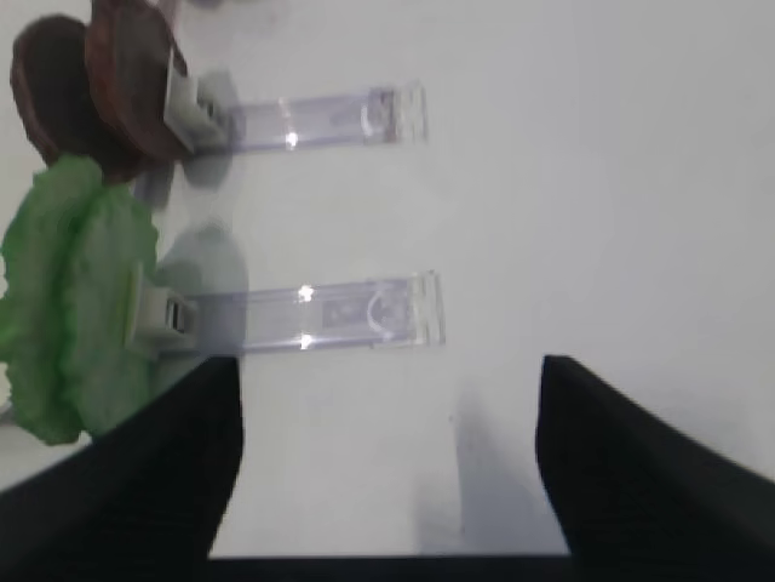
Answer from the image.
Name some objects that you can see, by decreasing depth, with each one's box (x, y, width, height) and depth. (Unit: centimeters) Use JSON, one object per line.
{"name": "clear plastic strip", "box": [195, 82, 232, 72], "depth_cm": 35.4}
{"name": "clear plastic strip", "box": [163, 273, 283, 82], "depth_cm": 30.8}
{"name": "brown toy patty", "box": [86, 0, 102, 162], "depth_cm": 28.9}
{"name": "brown toy patty", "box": [11, 16, 136, 167], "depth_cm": 28.8}
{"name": "green toy lettuce", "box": [0, 156, 157, 289], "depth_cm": 22.7}

